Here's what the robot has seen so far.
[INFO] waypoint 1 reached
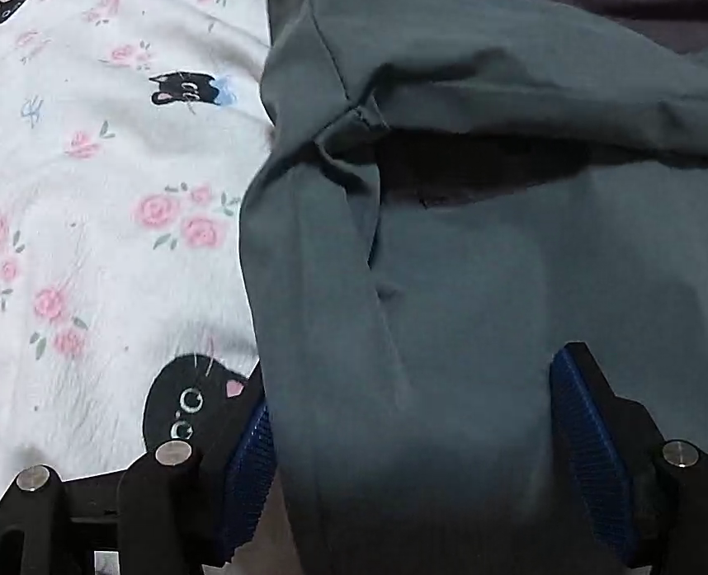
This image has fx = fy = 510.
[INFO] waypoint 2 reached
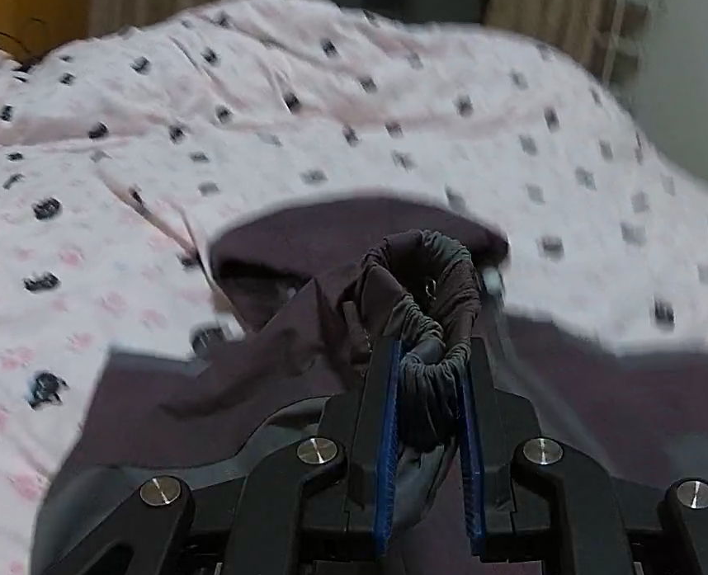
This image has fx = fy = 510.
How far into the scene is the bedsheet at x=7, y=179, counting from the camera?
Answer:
52.9 centimeters
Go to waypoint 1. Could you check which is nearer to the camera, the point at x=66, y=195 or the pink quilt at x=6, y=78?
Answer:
the point at x=66, y=195
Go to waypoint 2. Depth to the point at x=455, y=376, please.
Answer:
11.0 centimeters
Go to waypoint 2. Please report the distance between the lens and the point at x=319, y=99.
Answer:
79.6 centimeters
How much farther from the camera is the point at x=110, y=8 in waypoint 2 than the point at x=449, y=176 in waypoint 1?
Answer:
156.0 centimeters
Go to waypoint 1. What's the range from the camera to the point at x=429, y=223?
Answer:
12.5 centimeters
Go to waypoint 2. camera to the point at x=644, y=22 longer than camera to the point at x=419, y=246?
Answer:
yes
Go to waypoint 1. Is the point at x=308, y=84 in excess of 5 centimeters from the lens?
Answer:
yes
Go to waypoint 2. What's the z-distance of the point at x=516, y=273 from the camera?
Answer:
45.3 centimeters
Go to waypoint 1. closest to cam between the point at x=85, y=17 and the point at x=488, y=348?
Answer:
the point at x=488, y=348
